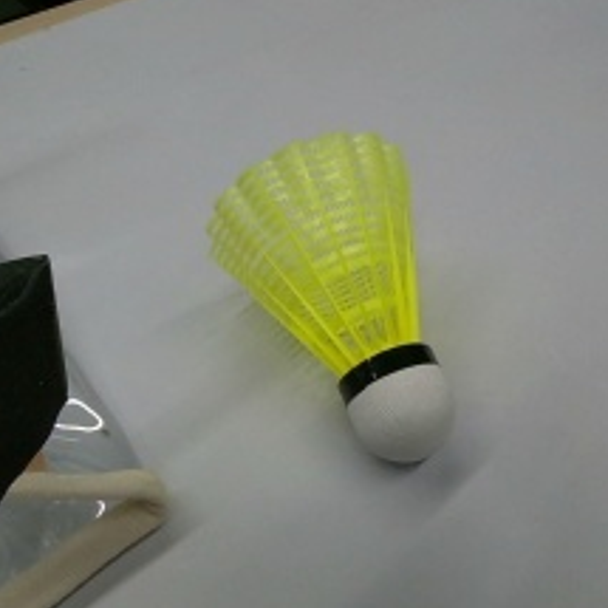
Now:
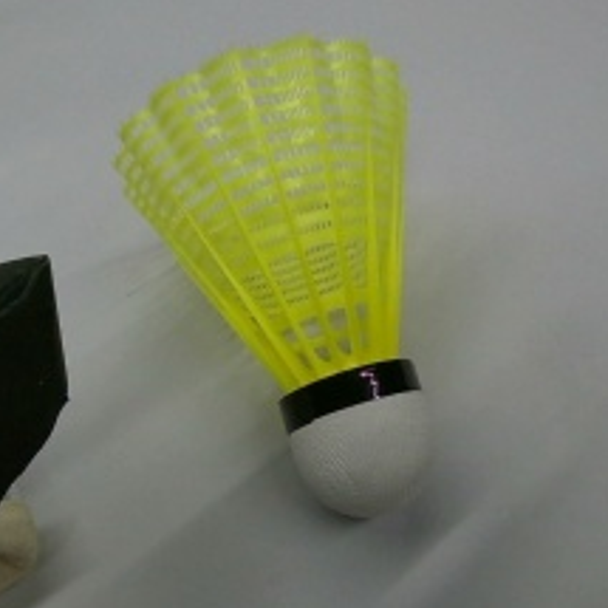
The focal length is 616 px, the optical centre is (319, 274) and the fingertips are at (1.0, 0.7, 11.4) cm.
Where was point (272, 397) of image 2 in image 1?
[331, 386]
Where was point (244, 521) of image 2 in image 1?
[318, 479]
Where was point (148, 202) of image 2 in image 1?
[233, 252]
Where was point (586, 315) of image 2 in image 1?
[560, 322]
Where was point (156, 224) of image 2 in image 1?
[237, 271]
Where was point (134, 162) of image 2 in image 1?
[223, 225]
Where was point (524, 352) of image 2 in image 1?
[516, 349]
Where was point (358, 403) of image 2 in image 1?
[396, 370]
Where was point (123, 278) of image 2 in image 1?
[204, 322]
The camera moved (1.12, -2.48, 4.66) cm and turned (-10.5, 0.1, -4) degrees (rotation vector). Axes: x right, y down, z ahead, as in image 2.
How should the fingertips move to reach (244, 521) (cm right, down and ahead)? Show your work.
In image 1: (318, 479)
Lens distortion: small
Corrected for the turn = (318, 479) rotated by (10.5, -0.1, 4) degrees = (307, 359)
Shift in y = 359 - 521 = -162 px
Pixels from centre = 359 - 274 = 85 px
Depth = (focal length × move down - pixels from centre × move ahead) / shift = (616 × (-2.48) - 85 × 4.66) / (-162) = (-1527.68 - 396.1) / (-162) = -1923.78 / (-162) = 11.9 cm
Right of the camera = (x - centre x) × depth / focal length = (244 - 319) × 11.9 / 616 = -1.4 cm
Down from the camera = (y - centre y) × depth / focal length = (521 - 274) × 11.9 / 616 = 4.8 cm
From the fingertips = (right, down, depth) - fingertips = (-1.4, 4.8, 11.9) - (1.0, 0.7, 11.4) = (-2.4, 4.1, 0.5) cm
Between the fingers? no
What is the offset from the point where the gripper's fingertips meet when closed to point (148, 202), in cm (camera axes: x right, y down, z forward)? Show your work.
In image 1: (233, 252)
Lens distortion: small
Corrected for the turn = (233, 252) rotated by (10.5, -0.1, 4) degrees = (236, 131)
Shift in x = 236 - 148 = 88 px
Pixels from centre = 236 - 319 = -83 px
Depth = (focal length × move right - pixels from centre × move ahead) / shift = (616 × 1.12 - (-83) × 4.66) / 88 = (689.92 - (-386.78)) / 88 = 1076.7 / 88 = 12.2 cm
Right of the camera = (x - centre x) × depth / focal length = (148 - 319) × 12.2 / 616 = -3.4 cm
Down from the camera = (y - centre y) × depth / focal length = (202 - 274) × 12.2 / 616 = -1.4 cm
From the fingertips = (right, down, depth) - fingertips = (-3.4, -1.4, 12.2) - (1.0, 0.7, 11.4) = (-4.4, -2.1, 0.8) cm
Between the fingers? no
